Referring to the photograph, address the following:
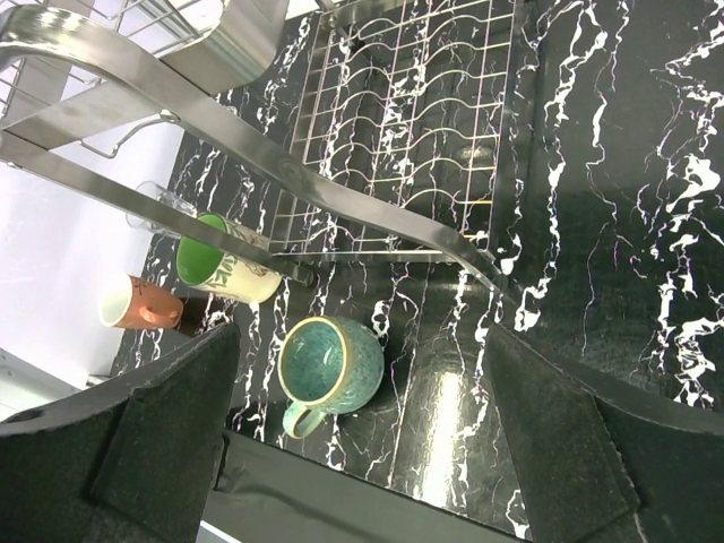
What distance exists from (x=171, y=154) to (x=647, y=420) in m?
0.969

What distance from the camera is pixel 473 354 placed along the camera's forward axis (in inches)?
18.27

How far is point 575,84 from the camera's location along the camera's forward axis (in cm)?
48.3

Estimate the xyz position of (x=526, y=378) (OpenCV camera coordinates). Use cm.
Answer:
(4.0, 2.6, 11.1)

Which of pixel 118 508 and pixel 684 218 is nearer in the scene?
pixel 118 508

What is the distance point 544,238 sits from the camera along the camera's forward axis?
0.457 m

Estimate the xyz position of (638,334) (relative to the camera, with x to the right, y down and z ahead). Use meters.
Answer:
(0.242, 0.052, 0.391)

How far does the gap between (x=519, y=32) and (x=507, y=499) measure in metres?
0.526

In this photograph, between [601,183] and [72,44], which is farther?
[601,183]

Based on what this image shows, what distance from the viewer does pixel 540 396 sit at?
4.06 inches

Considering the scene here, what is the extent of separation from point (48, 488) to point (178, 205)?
81.1 cm

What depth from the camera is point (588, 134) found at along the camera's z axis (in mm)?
461

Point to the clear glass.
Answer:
(171,201)

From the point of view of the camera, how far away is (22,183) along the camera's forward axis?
722 millimetres

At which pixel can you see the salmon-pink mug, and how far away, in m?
[138,306], 0.649 m

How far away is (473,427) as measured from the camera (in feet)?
1.458

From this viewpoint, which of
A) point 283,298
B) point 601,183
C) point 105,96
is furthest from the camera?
point 283,298

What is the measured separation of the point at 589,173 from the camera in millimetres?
450

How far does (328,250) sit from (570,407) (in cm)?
52.8
